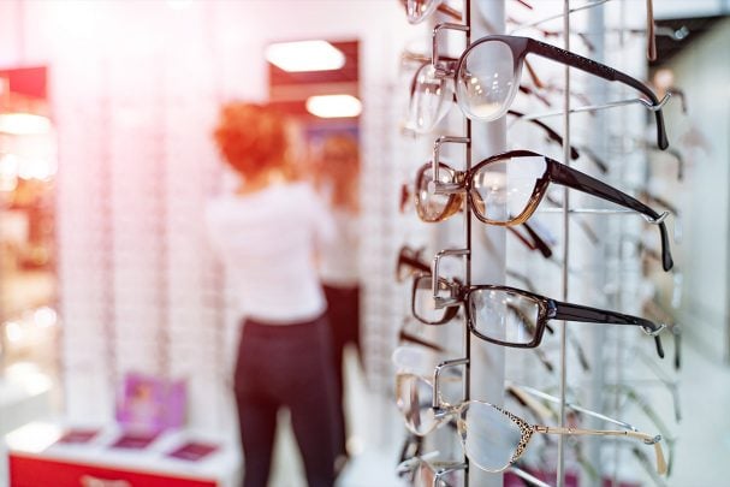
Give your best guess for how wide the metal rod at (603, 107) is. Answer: Around 0.1 inches.
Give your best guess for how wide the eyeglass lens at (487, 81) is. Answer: Around 1.7 inches.
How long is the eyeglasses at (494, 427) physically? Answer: Around 6.2 inches.
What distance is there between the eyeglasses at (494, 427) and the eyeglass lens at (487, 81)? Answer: Around 7.7 inches.
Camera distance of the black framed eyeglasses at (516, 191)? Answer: Around 19.1 inches.
